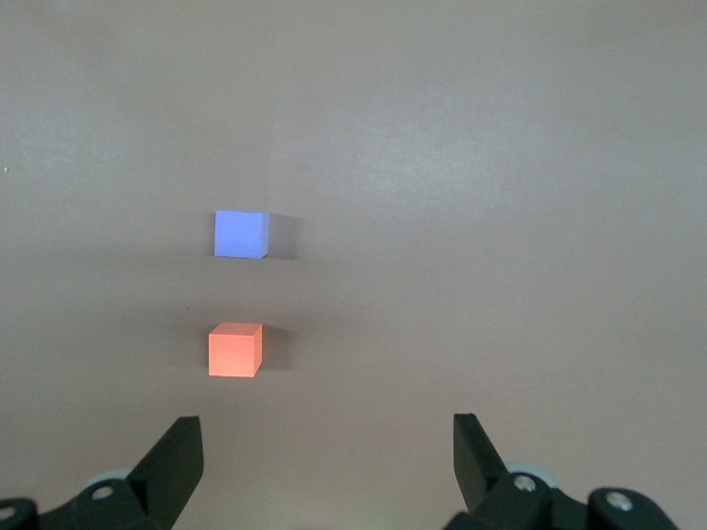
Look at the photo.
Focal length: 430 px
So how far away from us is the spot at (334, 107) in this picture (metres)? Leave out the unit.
0.592
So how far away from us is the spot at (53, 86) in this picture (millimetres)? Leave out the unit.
579
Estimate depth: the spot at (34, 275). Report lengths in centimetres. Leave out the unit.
61.9
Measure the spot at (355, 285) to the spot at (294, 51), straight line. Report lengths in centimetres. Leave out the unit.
33.6
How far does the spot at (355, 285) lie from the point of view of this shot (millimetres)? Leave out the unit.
634
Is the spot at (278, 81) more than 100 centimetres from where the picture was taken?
No.
